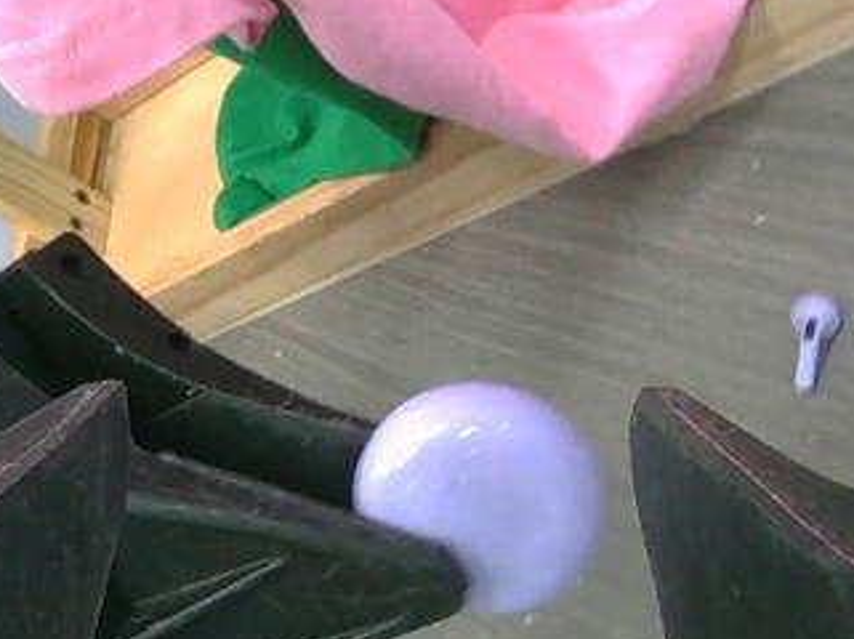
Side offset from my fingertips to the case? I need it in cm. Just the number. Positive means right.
1.9

